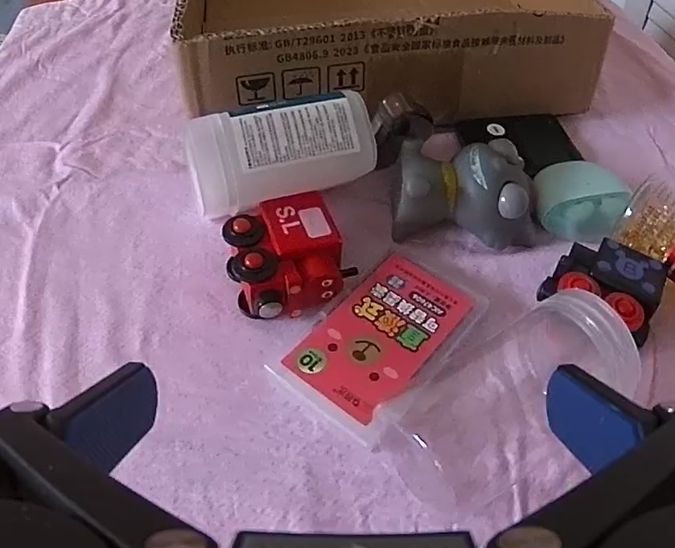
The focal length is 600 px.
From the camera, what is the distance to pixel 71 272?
280 mm

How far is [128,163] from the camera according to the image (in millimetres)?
329

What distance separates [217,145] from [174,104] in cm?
14.2

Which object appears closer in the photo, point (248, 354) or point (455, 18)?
point (248, 354)

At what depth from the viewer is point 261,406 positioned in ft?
0.781

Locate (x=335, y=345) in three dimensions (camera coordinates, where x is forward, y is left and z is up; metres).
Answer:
(0.245, 0.001, -0.029)

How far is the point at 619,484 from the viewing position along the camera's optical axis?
7.1 centimetres

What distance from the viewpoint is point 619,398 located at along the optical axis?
4.34 inches

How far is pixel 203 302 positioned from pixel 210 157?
67mm

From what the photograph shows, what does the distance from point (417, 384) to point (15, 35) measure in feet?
1.447

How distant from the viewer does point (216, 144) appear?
0.816ft

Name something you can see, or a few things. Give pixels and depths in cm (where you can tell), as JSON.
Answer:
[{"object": "pink cloth", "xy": [55, 202], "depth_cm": 30.9}, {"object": "clear jar", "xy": [529, 387]}, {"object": "open box", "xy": [393, 66], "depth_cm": 30.4}, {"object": "red toy train", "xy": [284, 255], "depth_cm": 25.3}, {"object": "pink card packet", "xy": [380, 335], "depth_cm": 24.7}]

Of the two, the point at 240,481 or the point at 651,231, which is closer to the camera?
the point at 240,481

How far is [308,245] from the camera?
0.838ft

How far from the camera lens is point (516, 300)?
0.888ft

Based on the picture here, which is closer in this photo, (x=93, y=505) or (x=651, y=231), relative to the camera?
(x=93, y=505)

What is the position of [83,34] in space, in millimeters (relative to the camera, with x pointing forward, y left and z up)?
(429, 209, 191)

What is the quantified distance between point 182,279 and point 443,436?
5.49 inches
